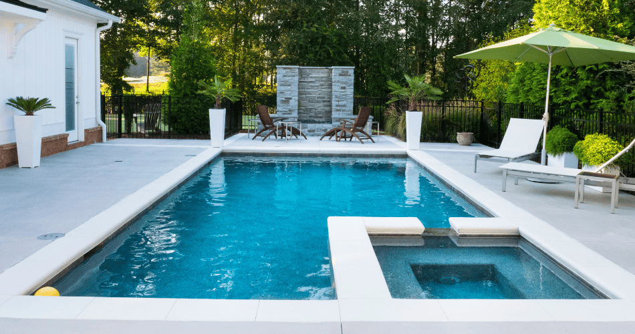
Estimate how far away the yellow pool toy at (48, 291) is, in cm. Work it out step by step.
Edges: (34, 294), (59, 294)
True size ~ 16.8 cm
Size in pixels = 59 - 34 = 25 px
Focal length ~ 530 px
Distance = focal length * true size / size in pixels = 530 * 16.8 / 25 = 356.2 cm
